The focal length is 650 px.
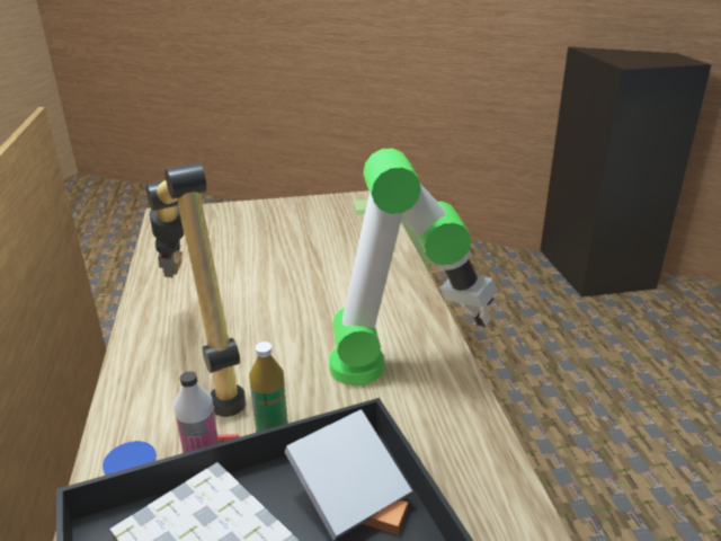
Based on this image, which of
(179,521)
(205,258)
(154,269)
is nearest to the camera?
(179,521)

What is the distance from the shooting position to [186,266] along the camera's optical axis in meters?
1.941

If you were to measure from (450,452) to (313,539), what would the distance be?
0.322 m

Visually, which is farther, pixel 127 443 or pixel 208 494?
pixel 127 443

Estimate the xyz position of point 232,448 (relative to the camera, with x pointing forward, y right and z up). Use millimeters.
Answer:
(1204, -236, -328)

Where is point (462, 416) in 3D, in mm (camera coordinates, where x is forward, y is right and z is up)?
(1359, 213, -305)

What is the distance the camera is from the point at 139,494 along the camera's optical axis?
1170mm

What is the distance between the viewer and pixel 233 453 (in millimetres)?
1211

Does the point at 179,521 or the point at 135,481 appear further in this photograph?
the point at 135,481

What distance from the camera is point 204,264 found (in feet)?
4.097

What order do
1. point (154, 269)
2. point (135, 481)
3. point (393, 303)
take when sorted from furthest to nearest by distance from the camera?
1. point (154, 269)
2. point (393, 303)
3. point (135, 481)

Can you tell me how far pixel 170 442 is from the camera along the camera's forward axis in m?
1.305

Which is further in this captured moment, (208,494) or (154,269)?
(154,269)

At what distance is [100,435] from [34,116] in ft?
3.818

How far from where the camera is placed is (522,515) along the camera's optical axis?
1.138 metres

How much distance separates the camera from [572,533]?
2185mm

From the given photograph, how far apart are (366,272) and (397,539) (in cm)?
51.5

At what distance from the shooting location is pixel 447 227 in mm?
1292

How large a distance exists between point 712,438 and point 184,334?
82.94 inches

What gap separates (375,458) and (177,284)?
0.927 m

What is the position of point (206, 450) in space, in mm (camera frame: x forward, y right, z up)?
(1183, -279, -327)

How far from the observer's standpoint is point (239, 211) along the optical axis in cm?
228.6

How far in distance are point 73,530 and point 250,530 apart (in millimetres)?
327
